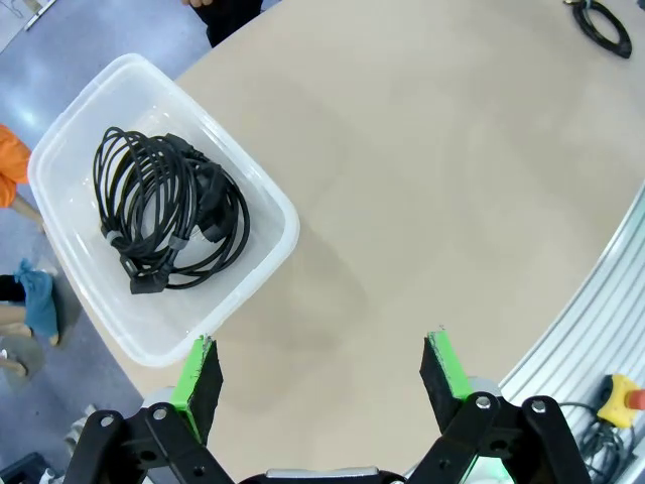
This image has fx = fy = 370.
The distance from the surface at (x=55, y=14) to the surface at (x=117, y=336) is 2.950 metres.
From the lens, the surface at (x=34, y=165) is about 0.348 metres away.
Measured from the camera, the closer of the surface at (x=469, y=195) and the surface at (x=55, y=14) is the surface at (x=469, y=195).
